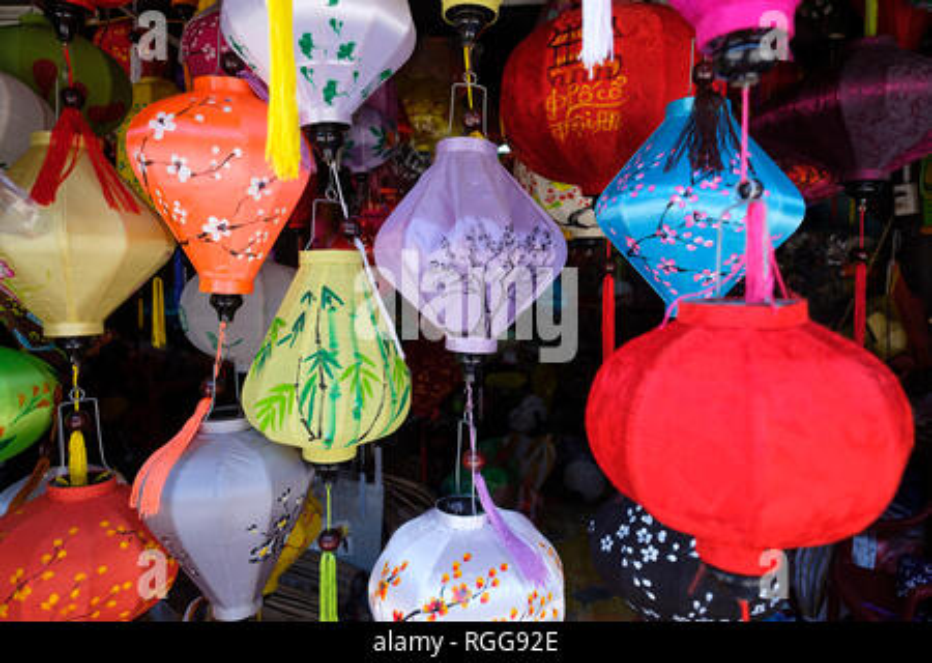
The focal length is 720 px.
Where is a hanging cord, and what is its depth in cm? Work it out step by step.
Pixel: (175, 446)
Opposite edges: (139, 514), (224, 322)
Apparent span = √((224 − 139)² + (514 − 322)²) = 210 px
Actual span ≈ 31.2 cm
Distance = focal length × actual span ÷ apparent span = 720 × 31.2 ÷ 210 = 107.0 cm
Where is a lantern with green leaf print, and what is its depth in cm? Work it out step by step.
Pixel: (328, 363)
Opposite edges: (319, 463), (338, 249)
Apparent span = √((338 − 319)² + (463 − 249)²) = 215 px
Actual span ≈ 31.0 cm
Distance = focal length × actual span ÷ apparent span = 720 × 31.0 ÷ 215 = 103.8 cm
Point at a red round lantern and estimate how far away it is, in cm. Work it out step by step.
Pixel: (752, 429)
Opposite edges: (591, 405), (906, 458)
Apparent span = √((906 − 591)² + (458 − 405)²) = 319 px
Actual span ≈ 30.3 cm
Distance = focal length × actual span ÷ apparent span = 720 × 30.3 ÷ 319 = 68.4 cm
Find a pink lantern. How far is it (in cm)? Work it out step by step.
Pixel: (469, 245)
Opposite edges: (456, 137), (483, 353)
Apparent span = √((483 − 456)² + (353 − 137)²) = 218 px
Actual span ≈ 30.2 cm
Distance = focal length × actual span ÷ apparent span = 720 × 30.2 ÷ 218 = 99.7 cm
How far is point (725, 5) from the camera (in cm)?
81.2
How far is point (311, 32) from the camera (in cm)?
92.8
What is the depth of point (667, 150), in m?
0.911
